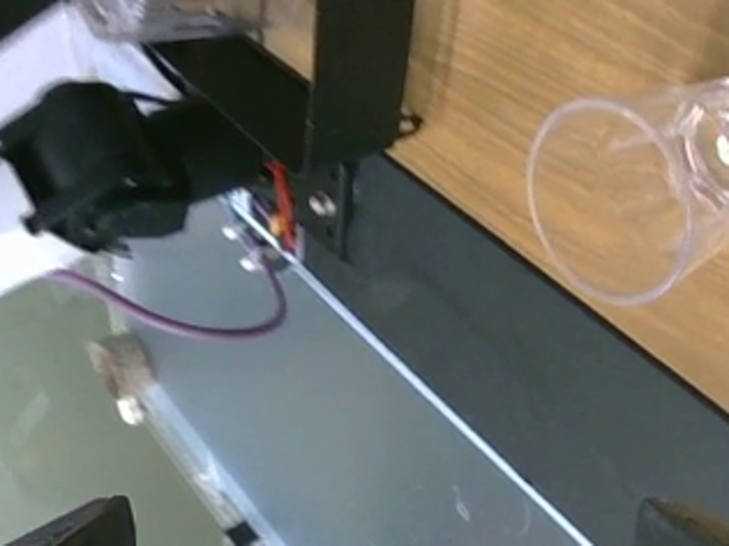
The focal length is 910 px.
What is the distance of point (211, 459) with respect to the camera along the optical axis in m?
0.96

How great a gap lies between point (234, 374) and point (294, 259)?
0.755ft

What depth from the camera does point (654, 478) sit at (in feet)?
1.29

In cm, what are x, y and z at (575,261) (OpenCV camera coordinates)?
(9.3, -0.5, 39.7)

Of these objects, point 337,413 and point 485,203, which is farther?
point 337,413

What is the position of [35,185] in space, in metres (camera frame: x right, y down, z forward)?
(-0.180, -0.047, 0.504)

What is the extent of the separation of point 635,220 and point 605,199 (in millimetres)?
16

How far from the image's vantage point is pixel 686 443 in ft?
1.22

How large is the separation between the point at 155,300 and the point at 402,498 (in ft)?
1.37

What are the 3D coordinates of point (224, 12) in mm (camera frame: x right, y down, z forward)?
(-70, -130, 469)

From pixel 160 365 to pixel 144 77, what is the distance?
1.230 ft

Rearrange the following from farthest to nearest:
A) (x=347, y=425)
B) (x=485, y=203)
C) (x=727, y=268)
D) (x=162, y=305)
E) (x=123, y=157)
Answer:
(x=162, y=305)
(x=347, y=425)
(x=123, y=157)
(x=485, y=203)
(x=727, y=268)

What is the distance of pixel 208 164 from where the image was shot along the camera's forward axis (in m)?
0.55

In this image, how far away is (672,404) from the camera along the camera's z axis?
1.215ft

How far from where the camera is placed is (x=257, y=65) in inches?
19.36

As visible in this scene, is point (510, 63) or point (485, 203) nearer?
point (510, 63)

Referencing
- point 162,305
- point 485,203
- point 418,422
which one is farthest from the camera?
point 162,305

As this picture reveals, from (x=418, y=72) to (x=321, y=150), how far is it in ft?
0.23

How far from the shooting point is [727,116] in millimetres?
288

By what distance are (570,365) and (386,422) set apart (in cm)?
19.9

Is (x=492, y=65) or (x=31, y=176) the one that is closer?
(x=492, y=65)

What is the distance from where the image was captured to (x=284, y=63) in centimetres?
49.8

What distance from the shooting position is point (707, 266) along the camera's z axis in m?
0.34
